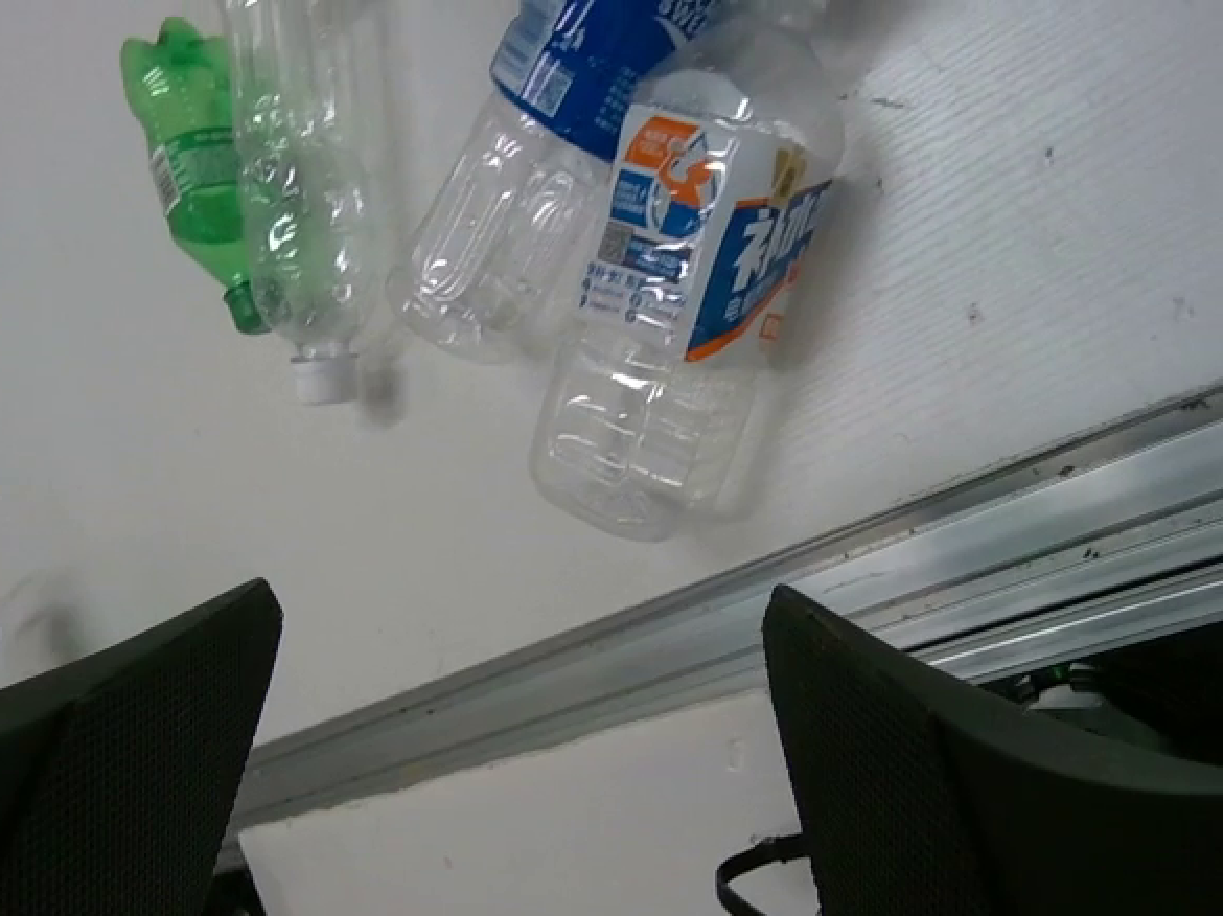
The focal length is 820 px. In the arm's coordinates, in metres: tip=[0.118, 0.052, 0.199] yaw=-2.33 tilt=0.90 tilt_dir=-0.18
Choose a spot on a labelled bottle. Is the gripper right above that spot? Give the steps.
Labelled bottle: pixel (732, 130)
Where the gripper would land: (830, 489)
Error right in the picture ≈ -0.018 m
Error up in the picture ≈ 0.114 m
Picture right, in the arm's axes = (cos(yaw), sin(yaw)) = (cos(-2.33), sin(-2.33)) = (-0.688, -0.725)
Picture up, in the arm's axes = (-sin(yaw), cos(yaw)) = (0.725, -0.688)
Move = error right · picture right + error up · picture up = -0.018 · (-0.688, -0.725) + 0.114 · (0.725, -0.688) = (0.095, -0.065) m
Target = tip + move = (0.118, 0.052) + (0.095, -0.065) = (0.213, -0.013) m
Length of the move = √(0.095² + (-0.065)²) = 0.115 m
Lined up (within 0.02 m)? 0.115 ≥ 0.02, so no
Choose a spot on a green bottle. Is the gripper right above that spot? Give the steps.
Green bottle: pixel (174, 78)
Where the gripper would land: (830, 489)
Error right in the picture ≈ -0.327 m
Error up in the picture ≈ 0.190 m
Picture right, in the arm's axes = (cos(yaw), sin(yaw)) = (cos(-2.33), sin(-2.33)) = (-0.688, -0.725)
Picture up, in the arm's axes = (-sin(yaw), cos(yaw)) = (0.725, -0.688)
Move = error right · picture right + error up · picture up = -0.327 · (-0.688, -0.725) + 0.190 · (0.725, -0.688) = (0.363, 0.106) m
Target = tip + move = (0.118, 0.052) + (0.363, 0.106) = (0.481, 0.158) m
Length of the move = √(0.363² + 0.106²) = 0.378 m
Lined up (within 0.02 m)? 0.378 ≥ 0.02, so no
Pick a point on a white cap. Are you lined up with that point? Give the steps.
White cap: pixel (325, 381)
Where the gripper would land: (830, 489)
Error right in the picture ≈ -0.233 m
Error up in the picture ≈ 0.038 m
Picture right, in the arm's axes = (cos(yaw), sin(yaw)) = (cos(-2.33), sin(-2.33)) = (-0.688, -0.725)
Picture up, in the arm's axes = (-sin(yaw), cos(yaw)) = (0.725, -0.688)
Move = error right · picture right + error up · picture up = -0.233 · (-0.688, -0.725) + 0.038 · (0.725, -0.688) = (0.188, 0.143) m
Target = tip + move = (0.118, 0.052) + (0.188, 0.143) = (0.306, 0.195) m
Length of the move = √(0.188² + 0.143²) = 0.236 m
Lined up (within 0.02 m)? 0.236 ≥ 0.02, so no
